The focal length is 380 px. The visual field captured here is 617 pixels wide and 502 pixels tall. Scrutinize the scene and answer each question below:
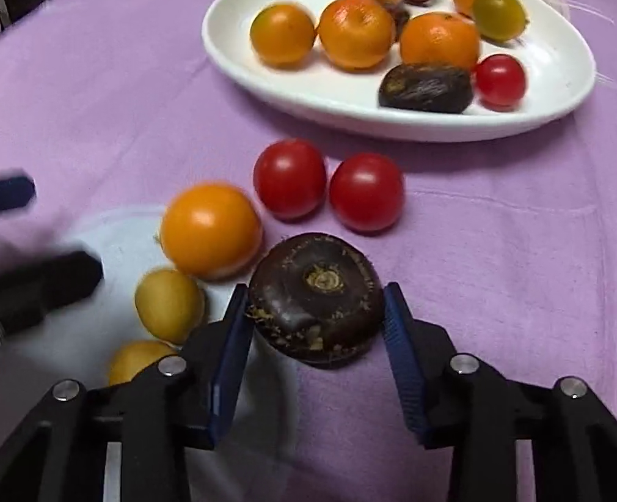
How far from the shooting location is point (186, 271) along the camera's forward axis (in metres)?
0.128

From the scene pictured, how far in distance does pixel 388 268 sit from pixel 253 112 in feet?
0.368

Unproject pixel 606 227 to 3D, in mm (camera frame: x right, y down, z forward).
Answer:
(137, -5, 134)

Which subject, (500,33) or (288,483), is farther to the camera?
(500,33)

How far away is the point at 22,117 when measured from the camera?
21.8 cm

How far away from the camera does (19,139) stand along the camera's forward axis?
0.204 m

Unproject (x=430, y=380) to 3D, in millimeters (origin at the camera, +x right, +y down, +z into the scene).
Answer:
(27, 30, 78)

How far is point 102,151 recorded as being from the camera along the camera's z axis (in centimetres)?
18.6

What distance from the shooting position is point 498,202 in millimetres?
150

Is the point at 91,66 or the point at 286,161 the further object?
the point at 91,66

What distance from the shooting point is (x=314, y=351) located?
0.356 ft

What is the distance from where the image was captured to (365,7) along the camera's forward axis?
17.1 centimetres

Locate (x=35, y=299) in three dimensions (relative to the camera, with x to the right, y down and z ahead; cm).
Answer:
(-6.9, 1.5, 7.6)

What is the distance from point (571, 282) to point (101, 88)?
11.85 inches

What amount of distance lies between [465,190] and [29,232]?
221mm

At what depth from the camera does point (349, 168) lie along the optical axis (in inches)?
5.38

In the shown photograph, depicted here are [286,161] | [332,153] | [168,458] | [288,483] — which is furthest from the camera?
[332,153]

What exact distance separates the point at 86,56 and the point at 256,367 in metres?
0.296

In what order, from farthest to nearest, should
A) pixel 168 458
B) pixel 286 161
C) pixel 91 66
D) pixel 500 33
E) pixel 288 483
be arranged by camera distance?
1. pixel 91 66
2. pixel 500 33
3. pixel 286 161
4. pixel 288 483
5. pixel 168 458

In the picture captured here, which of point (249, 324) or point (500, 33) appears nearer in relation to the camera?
point (249, 324)

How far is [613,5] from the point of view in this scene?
0.774ft

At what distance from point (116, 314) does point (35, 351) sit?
46mm

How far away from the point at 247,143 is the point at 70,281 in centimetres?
11.4
